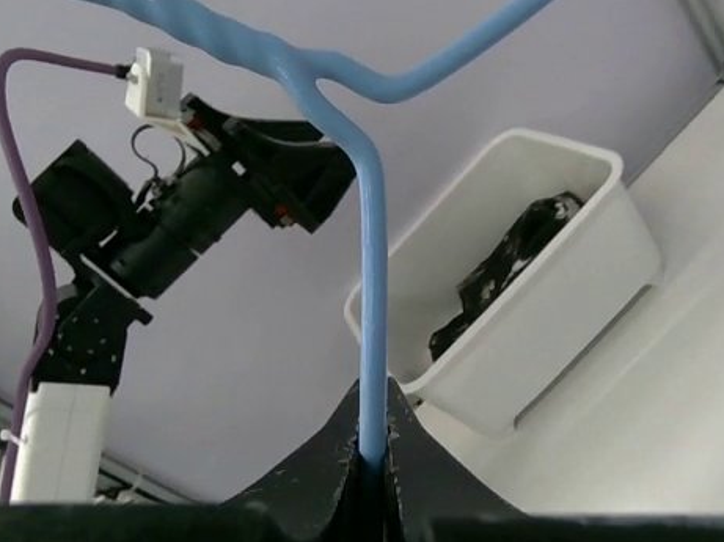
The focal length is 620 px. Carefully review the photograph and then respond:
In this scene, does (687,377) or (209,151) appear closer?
(209,151)

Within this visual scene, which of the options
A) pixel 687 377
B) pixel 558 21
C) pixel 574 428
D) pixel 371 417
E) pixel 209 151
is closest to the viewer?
pixel 371 417

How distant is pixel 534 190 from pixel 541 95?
13.1cm

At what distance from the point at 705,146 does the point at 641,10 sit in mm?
216

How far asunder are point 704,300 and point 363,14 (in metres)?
0.513

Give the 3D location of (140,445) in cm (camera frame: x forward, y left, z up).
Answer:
(85.1, 30.6, -24.2)

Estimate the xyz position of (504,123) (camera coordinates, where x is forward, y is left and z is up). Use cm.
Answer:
(85.5, -19.8, 20.4)

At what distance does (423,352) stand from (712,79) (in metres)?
0.608

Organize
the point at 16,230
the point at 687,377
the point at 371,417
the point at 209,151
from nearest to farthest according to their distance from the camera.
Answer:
1. the point at 371,417
2. the point at 209,151
3. the point at 687,377
4. the point at 16,230

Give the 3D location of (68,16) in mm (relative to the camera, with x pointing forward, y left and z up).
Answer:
(668, 308, 266)

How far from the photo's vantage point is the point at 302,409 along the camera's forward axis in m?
0.910

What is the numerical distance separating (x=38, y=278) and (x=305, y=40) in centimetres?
42.5

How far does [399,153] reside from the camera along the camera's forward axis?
2.714 feet

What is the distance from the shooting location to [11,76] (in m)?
0.671

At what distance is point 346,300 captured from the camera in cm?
87.0

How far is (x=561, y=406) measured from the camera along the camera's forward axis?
2.295ft

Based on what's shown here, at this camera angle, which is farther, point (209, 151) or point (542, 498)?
point (542, 498)

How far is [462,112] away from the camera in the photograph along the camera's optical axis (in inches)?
32.79

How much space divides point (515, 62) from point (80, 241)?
24.39 inches

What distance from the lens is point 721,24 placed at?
85.8cm

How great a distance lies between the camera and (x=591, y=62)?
860 mm

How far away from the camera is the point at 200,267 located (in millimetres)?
795

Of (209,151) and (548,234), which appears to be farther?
(548,234)
